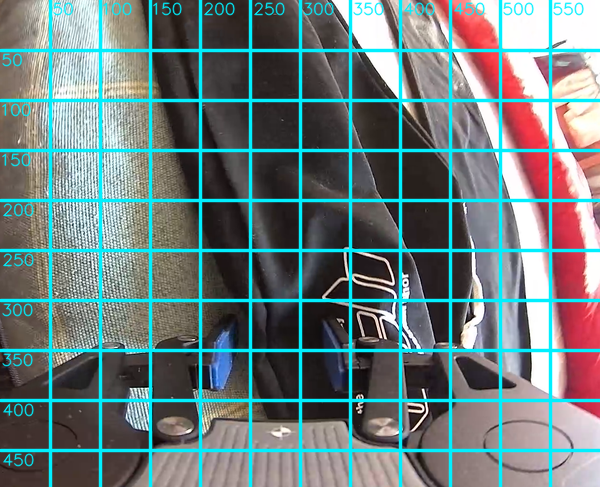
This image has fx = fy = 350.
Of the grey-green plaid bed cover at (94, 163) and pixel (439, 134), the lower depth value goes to the grey-green plaid bed cover at (94, 163).
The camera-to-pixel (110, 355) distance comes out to 8.0 centimetres.
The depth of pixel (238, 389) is 13.9 centimetres.
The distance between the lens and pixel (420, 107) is 31.5 centimetres.
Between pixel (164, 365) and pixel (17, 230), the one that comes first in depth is pixel (164, 365).
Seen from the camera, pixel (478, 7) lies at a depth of 59.8 centimetres.
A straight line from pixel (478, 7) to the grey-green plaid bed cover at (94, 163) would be 85.1 centimetres long.
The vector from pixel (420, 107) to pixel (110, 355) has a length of 33.1 centimetres.
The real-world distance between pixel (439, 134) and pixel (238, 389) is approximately 31.1 centimetres.
